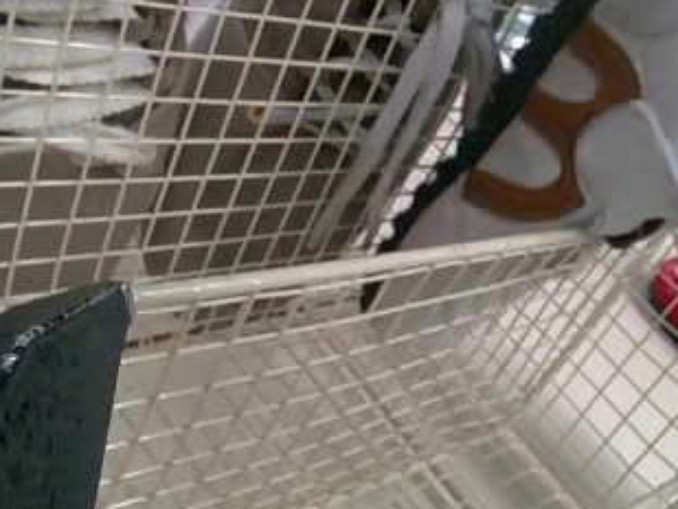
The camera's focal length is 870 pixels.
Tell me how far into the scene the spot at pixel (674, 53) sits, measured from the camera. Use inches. 8.3 in
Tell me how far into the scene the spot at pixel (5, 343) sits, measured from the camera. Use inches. 2.9 in
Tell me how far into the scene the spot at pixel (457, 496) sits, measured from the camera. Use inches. 13.8 in
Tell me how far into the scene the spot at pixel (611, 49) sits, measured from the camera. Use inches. 8.8 in
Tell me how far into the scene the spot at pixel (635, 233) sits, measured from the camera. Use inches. 9.2 in
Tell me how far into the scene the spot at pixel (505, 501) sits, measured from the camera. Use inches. 14.0 in
